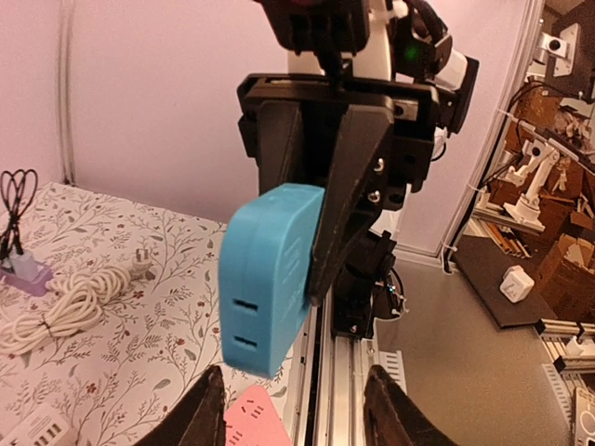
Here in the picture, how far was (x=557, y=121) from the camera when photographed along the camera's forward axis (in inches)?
103.26

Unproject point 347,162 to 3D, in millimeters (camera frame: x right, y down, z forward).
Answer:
(20, -21, 117)

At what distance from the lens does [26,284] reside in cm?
37.3

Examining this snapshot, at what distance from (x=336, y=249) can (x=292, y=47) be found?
7.9 centimetres

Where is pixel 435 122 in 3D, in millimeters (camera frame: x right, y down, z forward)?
(66, -45, 134)

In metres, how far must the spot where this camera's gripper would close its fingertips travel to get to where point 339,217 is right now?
0.06

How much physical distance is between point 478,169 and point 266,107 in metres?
0.64

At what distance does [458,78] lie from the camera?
36.8 cm

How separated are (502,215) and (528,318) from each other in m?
0.62

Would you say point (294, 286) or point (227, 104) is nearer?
point (294, 286)

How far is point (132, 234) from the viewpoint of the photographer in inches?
22.87

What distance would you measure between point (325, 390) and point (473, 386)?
25.2cm

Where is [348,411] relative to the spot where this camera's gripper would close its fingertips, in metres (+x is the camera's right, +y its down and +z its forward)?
(0.070, 0.198, 0.264)

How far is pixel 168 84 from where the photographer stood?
615mm

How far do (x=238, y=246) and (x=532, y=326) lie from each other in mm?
762

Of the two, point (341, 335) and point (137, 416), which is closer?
point (137, 416)

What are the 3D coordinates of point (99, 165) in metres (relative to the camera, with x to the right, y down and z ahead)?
(-0.519, -0.140, 0.728)

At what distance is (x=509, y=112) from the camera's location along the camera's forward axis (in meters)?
0.54

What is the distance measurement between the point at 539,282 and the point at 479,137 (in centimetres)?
186.2

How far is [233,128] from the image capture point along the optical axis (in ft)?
2.13

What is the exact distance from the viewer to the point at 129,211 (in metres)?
0.65

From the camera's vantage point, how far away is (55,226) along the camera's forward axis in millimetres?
539

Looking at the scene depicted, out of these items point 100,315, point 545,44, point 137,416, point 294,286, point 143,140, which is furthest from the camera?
point 143,140

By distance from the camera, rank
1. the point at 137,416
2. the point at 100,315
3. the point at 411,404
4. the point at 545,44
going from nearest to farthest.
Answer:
1. the point at 411,404
2. the point at 137,416
3. the point at 100,315
4. the point at 545,44

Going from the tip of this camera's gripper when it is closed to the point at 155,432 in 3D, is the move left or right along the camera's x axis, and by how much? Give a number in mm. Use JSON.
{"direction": "left", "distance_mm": 32}

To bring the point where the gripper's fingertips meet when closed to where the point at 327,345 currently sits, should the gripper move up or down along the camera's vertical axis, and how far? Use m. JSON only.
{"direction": "down", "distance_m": 0.139}
